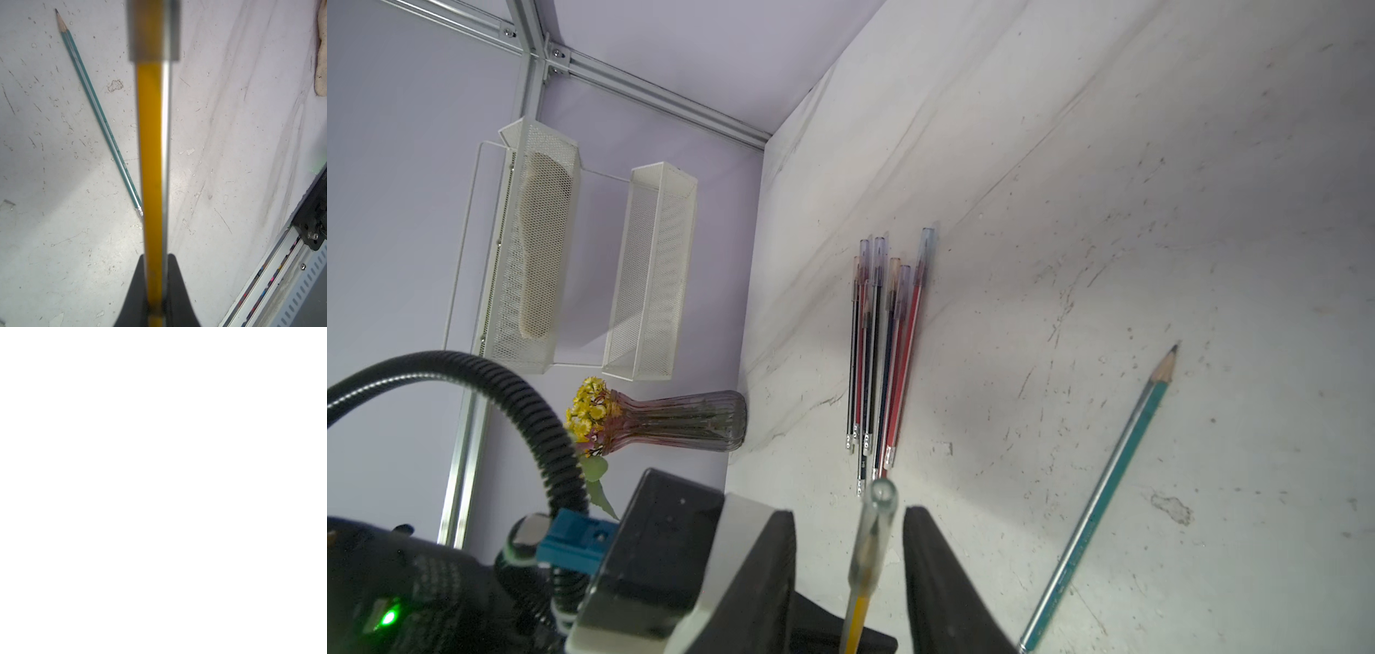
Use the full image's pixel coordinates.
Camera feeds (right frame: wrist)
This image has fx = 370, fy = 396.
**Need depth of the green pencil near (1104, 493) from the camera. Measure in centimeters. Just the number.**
18.2

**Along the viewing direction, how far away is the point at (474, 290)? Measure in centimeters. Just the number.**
55.9

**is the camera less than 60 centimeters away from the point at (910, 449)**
yes

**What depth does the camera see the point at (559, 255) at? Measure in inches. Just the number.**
21.3

